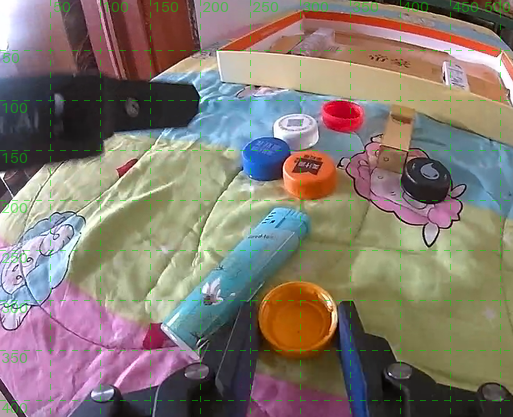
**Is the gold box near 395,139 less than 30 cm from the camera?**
yes

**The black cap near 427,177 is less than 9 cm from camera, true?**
no

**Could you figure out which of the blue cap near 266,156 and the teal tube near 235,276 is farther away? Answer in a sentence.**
The blue cap is farther.

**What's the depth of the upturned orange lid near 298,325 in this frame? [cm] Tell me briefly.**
Depth: 11.7 cm.

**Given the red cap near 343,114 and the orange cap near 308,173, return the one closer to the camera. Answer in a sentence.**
The orange cap is closer to the camera.

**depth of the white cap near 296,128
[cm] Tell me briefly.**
Estimated at 20.1 cm.

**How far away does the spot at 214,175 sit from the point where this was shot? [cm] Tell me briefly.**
Roughly 19.6 cm from the viewpoint.

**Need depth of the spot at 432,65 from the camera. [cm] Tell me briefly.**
29.5 cm or so.

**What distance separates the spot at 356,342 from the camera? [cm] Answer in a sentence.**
The spot at 356,342 sits about 8.8 cm away.

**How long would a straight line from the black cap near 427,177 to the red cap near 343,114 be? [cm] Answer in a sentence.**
The distance is about 9.2 cm.

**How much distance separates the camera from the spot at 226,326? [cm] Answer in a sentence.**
It's roughly 12.1 cm from the lens.

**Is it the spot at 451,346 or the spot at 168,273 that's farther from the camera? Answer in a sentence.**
The spot at 168,273 is the more distant one.

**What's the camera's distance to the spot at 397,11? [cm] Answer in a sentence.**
That's 58.1 cm.

